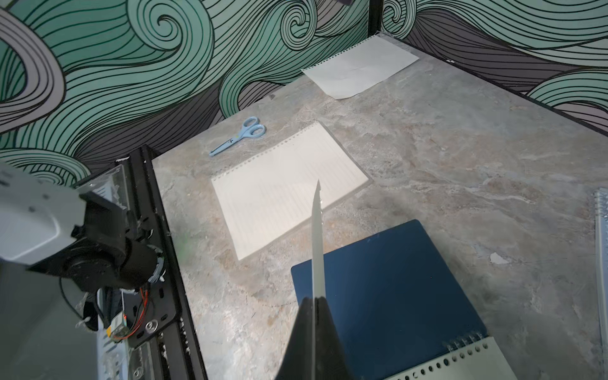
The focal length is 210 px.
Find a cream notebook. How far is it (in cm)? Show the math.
Position in the image: (264, 190)
Edges: (225, 219), (346, 153)
Size in pixels = √((346 - 225)² + (219 - 153)²) = 138 px
Actual size ≈ 25.6 cm
Distance = focal length × actual size / size in pixels = 210 × 25.6 / 138 = 39.0 cm
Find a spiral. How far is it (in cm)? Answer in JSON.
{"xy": [298, 21], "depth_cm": 54.8}
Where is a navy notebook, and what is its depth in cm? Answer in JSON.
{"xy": [402, 309], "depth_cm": 28.1}
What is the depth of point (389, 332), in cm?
27.0
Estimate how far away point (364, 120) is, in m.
0.473
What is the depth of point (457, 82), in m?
0.504
